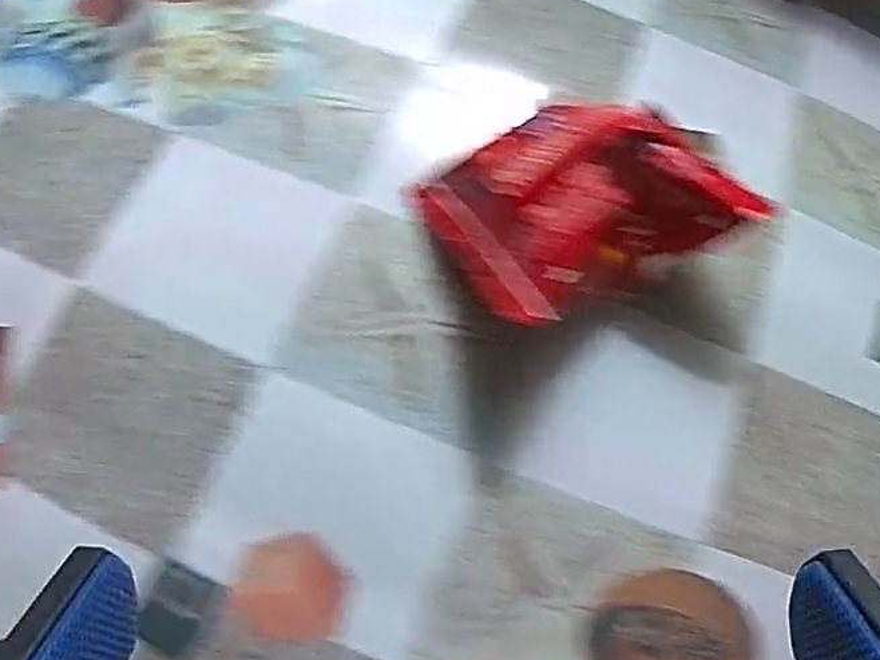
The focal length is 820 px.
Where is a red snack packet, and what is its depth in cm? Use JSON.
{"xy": [577, 206], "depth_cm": 21.5}
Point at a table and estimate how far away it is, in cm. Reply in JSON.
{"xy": [222, 374], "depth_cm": 22.3}
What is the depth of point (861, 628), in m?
0.087
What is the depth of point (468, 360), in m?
0.233
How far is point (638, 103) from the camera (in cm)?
27.9
